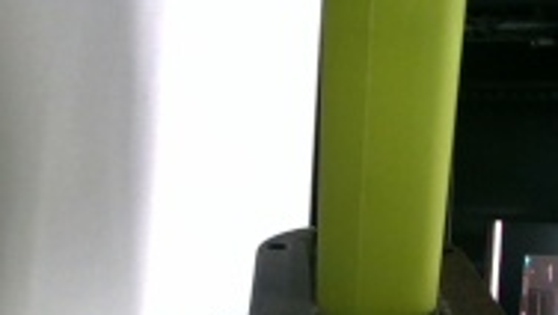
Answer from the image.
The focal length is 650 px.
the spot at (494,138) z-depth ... 170.2 cm
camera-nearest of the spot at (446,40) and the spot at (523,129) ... The spot at (446,40)
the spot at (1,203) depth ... 13.7 cm
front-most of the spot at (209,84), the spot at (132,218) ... The spot at (132,218)
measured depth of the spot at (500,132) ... 171.4 cm
